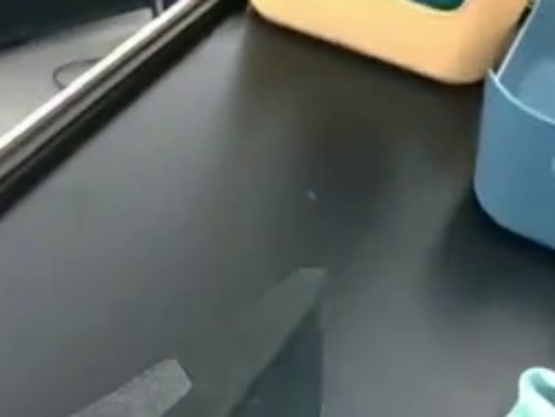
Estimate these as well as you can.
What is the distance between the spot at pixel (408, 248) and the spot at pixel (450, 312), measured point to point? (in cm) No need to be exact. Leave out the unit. 6
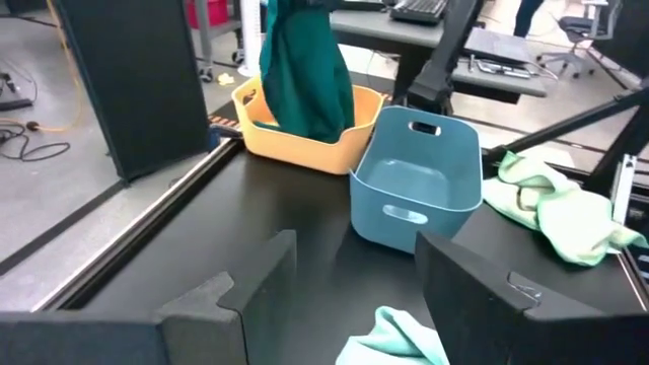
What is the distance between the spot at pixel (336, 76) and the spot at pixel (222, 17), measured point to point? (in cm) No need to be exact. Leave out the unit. 288
